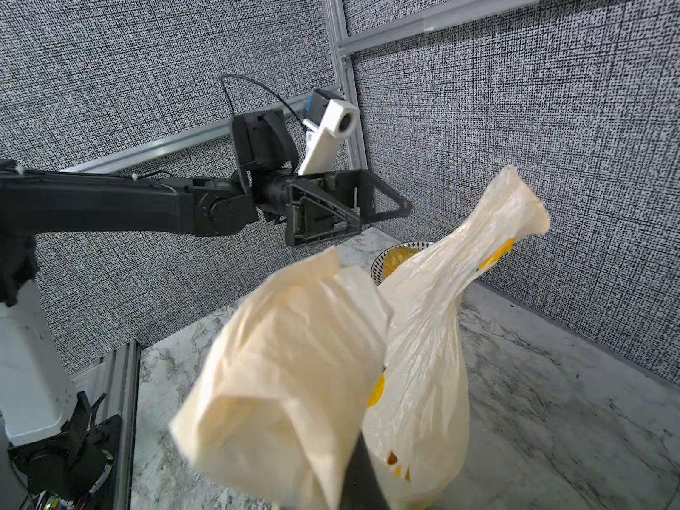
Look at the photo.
[INFO] real distance the point at x=639, y=145 to the point at x=178, y=303 (inches): 37.5
[INFO] depth reading for the point at x=484, y=54 (inches): 18.2
[INFO] greater camera distance (the point at x=648, y=40, the point at x=178, y=303): point at x=178, y=303
[INFO] nearer to lens (the point at x=639, y=145 / the point at x=255, y=48): point at x=639, y=145
[INFO] greater camera distance (the point at x=62, y=428, the point at x=108, y=449): point at x=108, y=449
